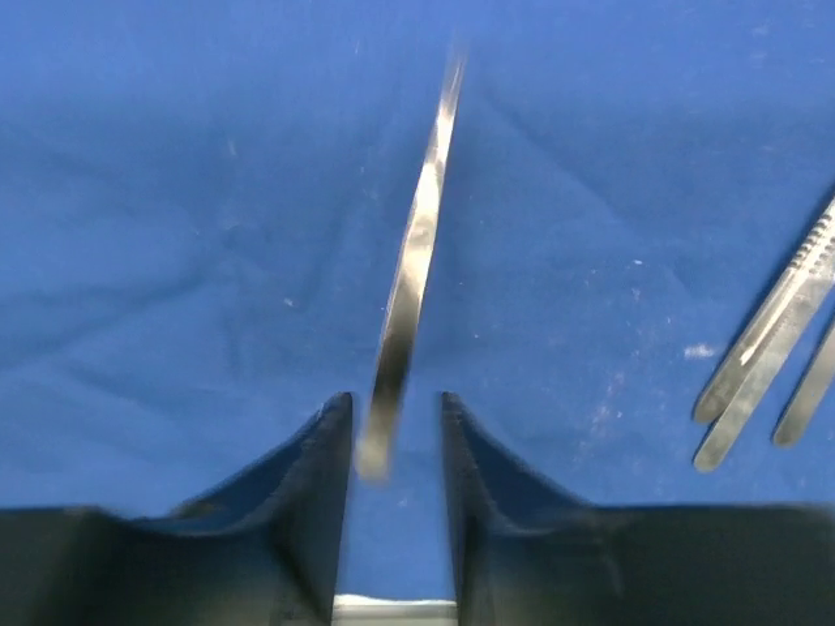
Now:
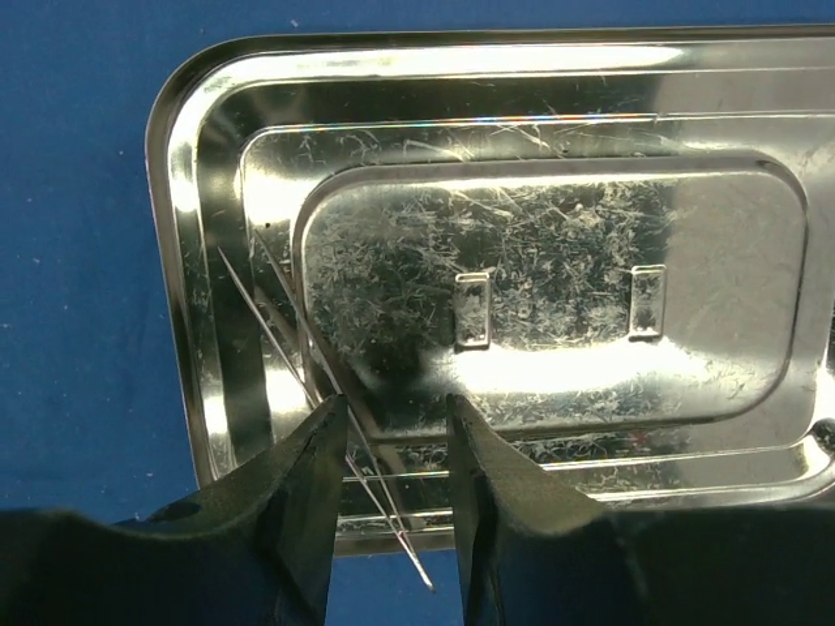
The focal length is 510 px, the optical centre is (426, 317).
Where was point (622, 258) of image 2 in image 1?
out of view
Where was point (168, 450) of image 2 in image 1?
out of view
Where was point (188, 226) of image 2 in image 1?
out of view
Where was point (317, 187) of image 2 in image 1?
out of view
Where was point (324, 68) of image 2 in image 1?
out of view
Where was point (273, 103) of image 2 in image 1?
out of view
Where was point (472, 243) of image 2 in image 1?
out of view
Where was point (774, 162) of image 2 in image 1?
out of view
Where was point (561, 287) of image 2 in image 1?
out of view
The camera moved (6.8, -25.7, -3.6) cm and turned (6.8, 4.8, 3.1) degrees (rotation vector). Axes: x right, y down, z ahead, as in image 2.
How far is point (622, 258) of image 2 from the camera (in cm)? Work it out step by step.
In image 1: out of view, so can't triangulate
Depth ≈ 16.7 cm
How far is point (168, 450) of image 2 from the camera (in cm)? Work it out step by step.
In image 1: out of view, so can't triangulate
Depth ≈ 17.2 cm
